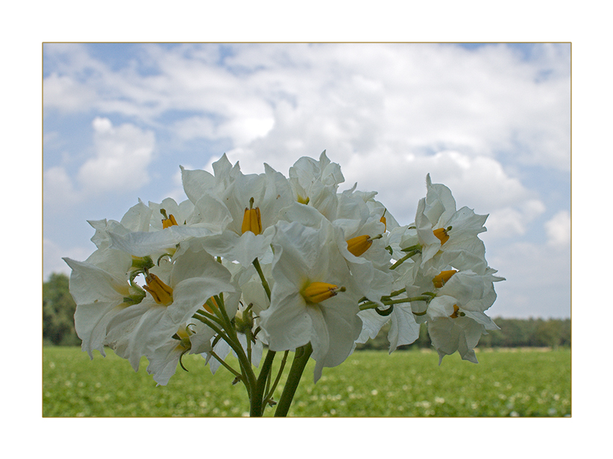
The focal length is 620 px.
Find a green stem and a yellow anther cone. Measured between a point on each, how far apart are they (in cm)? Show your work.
Green stem: at (236, 349), depth ≈ 14.6 cm
Yellow anther cone: at (320, 292), depth ≈ 12.9 cm
Offset across the image ≈ 2.5 cm
Depth offset = 14.6 - 12.9 = 1.7 cm
Straight-line distance = sqrt(offset across the image^2 + depth offset^2) = sqrt(2.5^2 + 1.7^2) = 3.0 cm
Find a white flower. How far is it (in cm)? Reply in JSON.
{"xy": [311, 296], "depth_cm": 13.0}
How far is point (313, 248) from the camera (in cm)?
12.7
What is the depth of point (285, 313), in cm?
12.9
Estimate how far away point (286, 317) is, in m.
0.129
